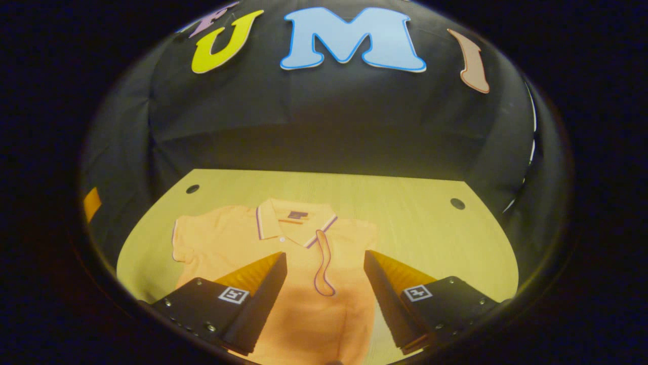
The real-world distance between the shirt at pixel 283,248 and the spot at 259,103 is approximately 40 cm.
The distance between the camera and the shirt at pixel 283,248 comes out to 26 cm.
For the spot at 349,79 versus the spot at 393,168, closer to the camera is the spot at 349,79.
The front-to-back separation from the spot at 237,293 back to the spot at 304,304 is 11 cm.
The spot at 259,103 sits 36 cm from the camera.
